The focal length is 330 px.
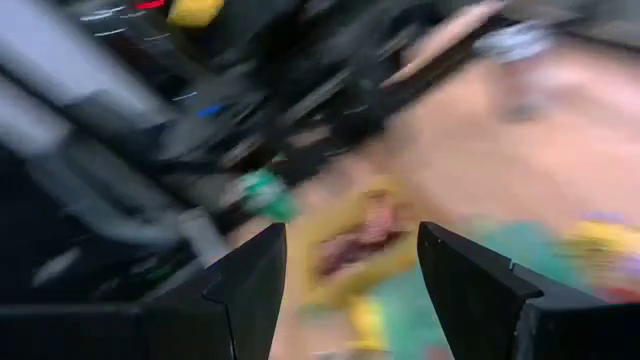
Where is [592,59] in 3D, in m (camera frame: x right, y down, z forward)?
(0.393, -0.178, 0.472)

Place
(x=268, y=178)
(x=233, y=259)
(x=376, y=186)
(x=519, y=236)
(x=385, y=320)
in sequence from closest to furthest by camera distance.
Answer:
1. (x=233, y=259)
2. (x=519, y=236)
3. (x=385, y=320)
4. (x=376, y=186)
5. (x=268, y=178)

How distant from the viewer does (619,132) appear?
0.39m

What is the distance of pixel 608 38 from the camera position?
1.541ft

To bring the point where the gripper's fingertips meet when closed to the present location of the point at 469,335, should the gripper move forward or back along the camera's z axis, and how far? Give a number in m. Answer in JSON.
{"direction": "back", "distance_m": 0.034}

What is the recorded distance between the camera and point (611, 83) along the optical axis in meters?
0.43

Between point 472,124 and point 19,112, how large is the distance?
2.437 feet

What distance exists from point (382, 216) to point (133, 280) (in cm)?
62.3

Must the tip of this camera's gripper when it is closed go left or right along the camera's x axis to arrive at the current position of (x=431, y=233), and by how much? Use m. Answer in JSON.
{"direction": "right", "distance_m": 0.020}

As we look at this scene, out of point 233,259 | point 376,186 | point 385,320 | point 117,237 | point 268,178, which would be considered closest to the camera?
point 233,259

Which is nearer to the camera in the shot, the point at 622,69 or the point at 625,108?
the point at 625,108

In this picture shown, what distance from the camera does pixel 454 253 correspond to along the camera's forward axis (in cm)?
8.0

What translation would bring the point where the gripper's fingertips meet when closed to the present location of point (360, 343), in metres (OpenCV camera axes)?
(0.032, 0.186, 0.292)

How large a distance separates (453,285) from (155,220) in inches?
29.99

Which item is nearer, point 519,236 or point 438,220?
point 519,236

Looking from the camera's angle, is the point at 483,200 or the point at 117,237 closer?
the point at 483,200

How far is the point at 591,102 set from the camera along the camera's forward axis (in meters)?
0.43

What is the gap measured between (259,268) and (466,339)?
52mm

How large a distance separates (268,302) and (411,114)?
595 mm

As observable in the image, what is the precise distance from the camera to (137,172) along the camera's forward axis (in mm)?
595

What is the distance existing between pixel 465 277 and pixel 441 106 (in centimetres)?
56.9

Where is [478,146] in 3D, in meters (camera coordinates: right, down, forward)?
(0.233, -0.051, 0.492)

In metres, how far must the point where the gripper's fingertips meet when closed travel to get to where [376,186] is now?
0.39

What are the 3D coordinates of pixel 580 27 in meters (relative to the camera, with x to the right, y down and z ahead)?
(0.400, -0.239, 0.503)

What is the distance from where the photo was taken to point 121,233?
0.70 m

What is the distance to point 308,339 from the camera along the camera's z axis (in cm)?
45.1

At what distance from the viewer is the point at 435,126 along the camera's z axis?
570mm
